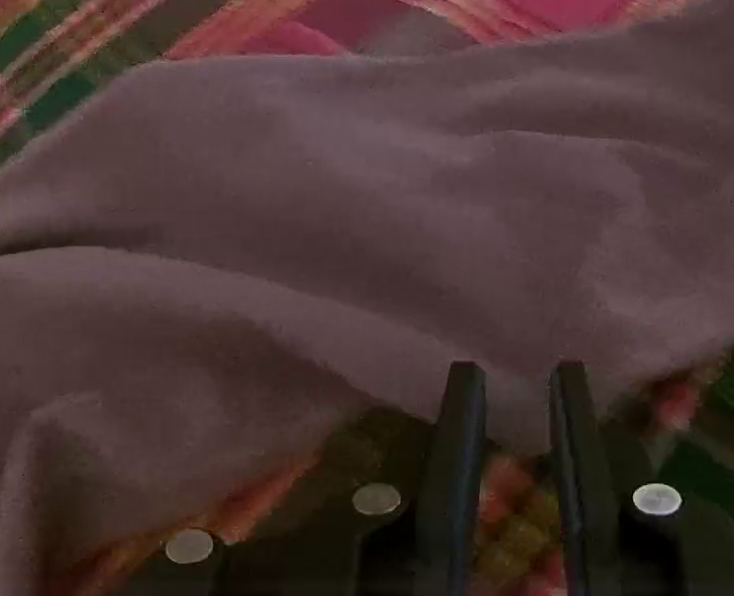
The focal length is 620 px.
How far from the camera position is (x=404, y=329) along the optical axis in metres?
0.162

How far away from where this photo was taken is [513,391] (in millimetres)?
152

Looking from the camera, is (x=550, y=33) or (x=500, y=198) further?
(x=550, y=33)

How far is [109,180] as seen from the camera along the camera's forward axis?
0.184m

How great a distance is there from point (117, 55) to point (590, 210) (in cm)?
21.2

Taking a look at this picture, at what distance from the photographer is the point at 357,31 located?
9.15 inches

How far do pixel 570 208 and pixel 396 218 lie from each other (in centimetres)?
5.2

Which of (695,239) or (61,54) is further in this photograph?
(61,54)

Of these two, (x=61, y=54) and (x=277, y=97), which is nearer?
(x=277, y=97)

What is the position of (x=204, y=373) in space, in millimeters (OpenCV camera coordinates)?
(-45, 21, 162)

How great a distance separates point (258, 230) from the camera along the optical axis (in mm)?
173

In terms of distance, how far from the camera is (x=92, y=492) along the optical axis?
15.6cm

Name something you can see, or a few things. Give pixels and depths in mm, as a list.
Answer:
- purple garment (349, 159): 176 mm

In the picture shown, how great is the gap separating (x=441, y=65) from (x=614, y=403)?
127mm

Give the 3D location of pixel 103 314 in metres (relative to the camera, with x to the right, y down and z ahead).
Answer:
(-0.076, 0.007, 0.163)

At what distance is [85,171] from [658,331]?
0.608 feet

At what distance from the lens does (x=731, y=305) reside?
15.2 cm

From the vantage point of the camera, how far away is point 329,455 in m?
0.168
